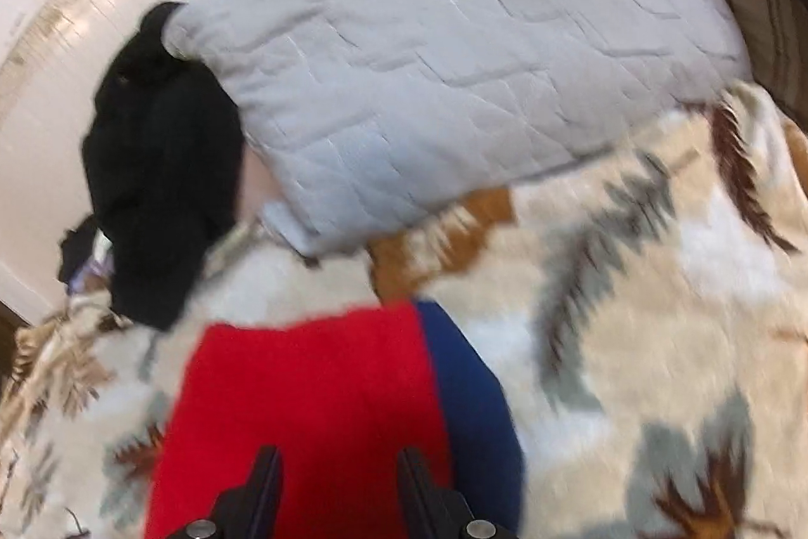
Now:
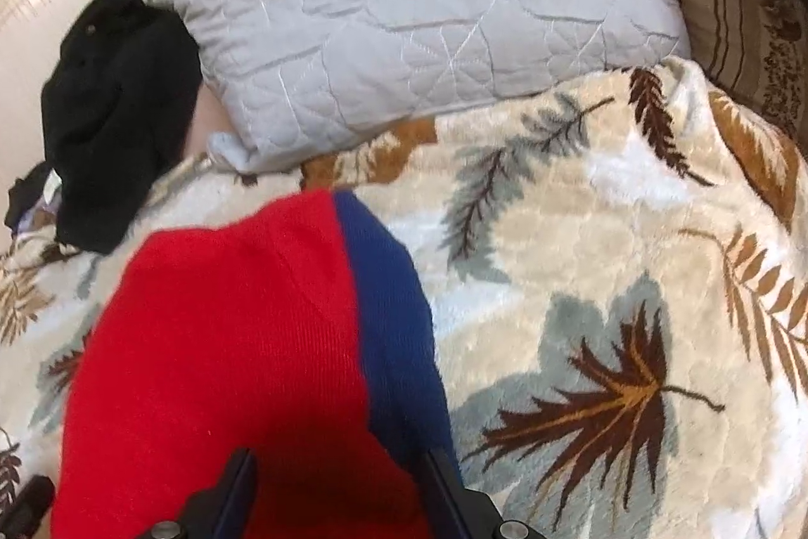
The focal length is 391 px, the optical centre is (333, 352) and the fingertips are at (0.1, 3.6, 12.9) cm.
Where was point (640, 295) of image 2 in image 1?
[728, 415]
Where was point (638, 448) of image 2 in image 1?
out of view
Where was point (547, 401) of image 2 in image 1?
out of view
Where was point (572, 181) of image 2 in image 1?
[664, 269]
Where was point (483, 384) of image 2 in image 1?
[567, 535]
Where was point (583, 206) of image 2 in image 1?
[675, 303]
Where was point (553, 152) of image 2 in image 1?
[643, 232]
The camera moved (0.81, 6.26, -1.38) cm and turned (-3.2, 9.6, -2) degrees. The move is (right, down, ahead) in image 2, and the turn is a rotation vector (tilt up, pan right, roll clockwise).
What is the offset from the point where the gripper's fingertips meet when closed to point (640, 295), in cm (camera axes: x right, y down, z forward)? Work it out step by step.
In image 1: (728, 415)
Lens distortion: too large to triangulate
Depth ≈ 16.3 cm
Right of the camera ≈ 16.8 cm
Down from the camera ≈ -3.1 cm
From the fingertips = (right, down, depth) − fingertips = (16.8, -3.1, 16.3) − (0.1, 3.6, 12.9) = (16.7, -6.7, 3.4) cm
Between the fingers? no
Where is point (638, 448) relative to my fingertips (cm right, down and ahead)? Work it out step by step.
In image 1: out of view, so can't triangulate
Depth ≈ 13.1 cm
Right of the camera ≈ 13.6 cm
Down from the camera ≈ 4.3 cm
From the fingertips = (right, down, depth) − fingertips = (13.6, 4.3, 13.1) − (0.1, 3.6, 12.9) = (13.5, 0.7, 0.2) cm
Between the fingers? no
